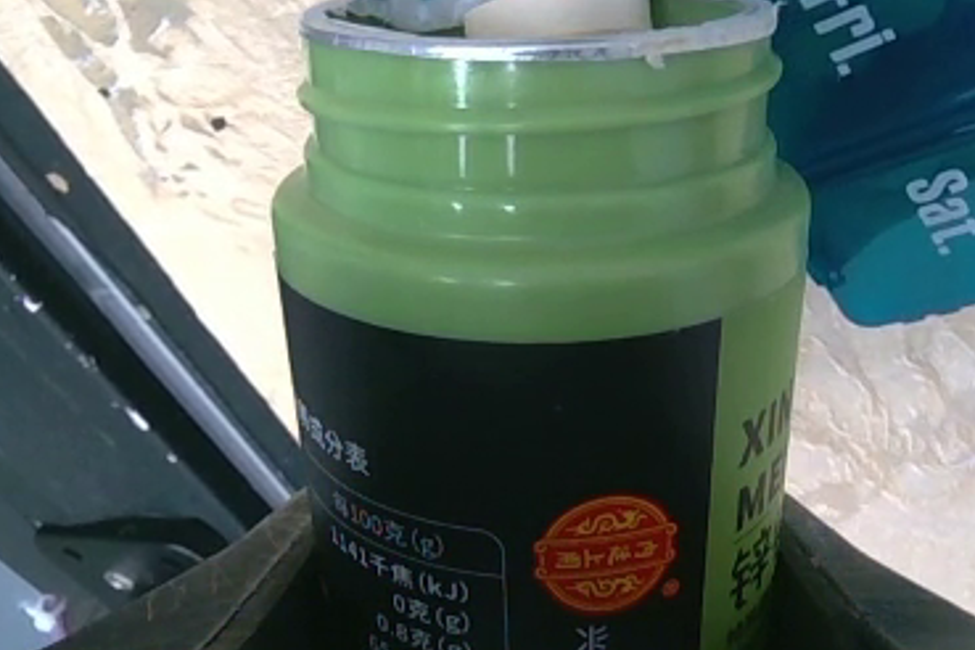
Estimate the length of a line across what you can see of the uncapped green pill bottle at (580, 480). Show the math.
True span ≈ 4.6 cm
Edges: (310, 480), (783, 480)
Apparent span = 783 - 310 = 473 px
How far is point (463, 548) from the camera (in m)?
0.09
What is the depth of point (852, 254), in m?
0.13
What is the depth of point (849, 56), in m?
0.11
